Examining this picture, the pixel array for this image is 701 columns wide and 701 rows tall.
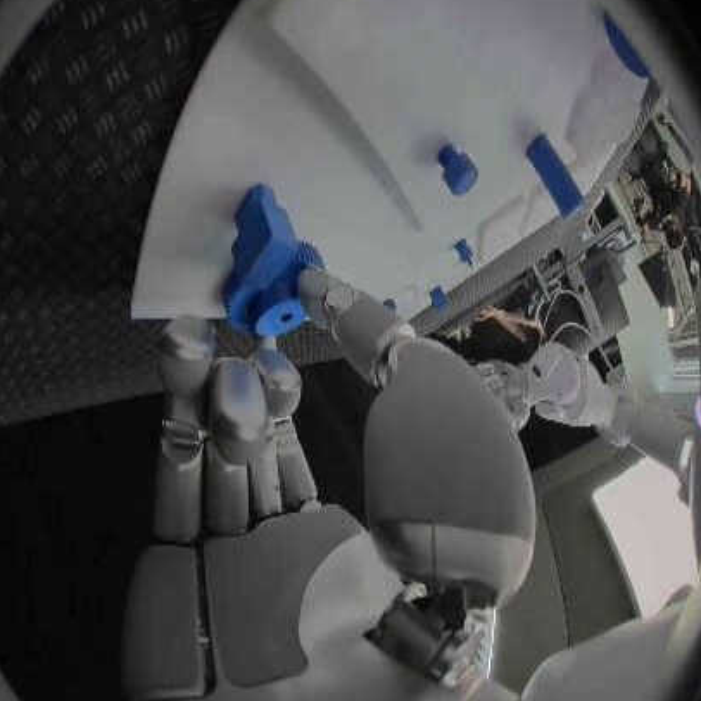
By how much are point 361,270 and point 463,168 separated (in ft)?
0.335

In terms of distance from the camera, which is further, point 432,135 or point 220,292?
point 220,292

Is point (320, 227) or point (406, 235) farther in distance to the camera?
point (406, 235)

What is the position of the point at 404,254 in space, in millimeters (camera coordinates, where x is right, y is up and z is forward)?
(44, 61, 180)

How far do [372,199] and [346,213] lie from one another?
14mm

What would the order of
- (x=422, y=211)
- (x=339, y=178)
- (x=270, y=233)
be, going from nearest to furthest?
(x=270, y=233) → (x=339, y=178) → (x=422, y=211)

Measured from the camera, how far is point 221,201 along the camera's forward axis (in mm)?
70

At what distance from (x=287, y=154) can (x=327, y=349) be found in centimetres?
27.1

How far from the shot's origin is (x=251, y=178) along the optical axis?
0.070 meters

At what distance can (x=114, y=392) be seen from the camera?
0.386 ft

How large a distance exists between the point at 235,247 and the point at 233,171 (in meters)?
0.022

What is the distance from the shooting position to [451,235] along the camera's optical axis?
0.614ft

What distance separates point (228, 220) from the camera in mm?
78

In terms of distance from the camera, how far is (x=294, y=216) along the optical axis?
0.314 ft

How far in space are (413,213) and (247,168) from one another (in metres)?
0.103

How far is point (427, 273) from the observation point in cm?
24.4

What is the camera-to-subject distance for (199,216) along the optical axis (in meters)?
0.069

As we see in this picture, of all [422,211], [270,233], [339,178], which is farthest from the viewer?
[422,211]

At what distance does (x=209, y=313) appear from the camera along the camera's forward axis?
4.69 inches

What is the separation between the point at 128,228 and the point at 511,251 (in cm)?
47.1

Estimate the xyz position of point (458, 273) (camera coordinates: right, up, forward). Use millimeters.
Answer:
(151, 86, 304)

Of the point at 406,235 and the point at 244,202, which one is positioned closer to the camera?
the point at 244,202

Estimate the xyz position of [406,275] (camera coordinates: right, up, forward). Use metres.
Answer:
(0.055, 0.059, 0.222)
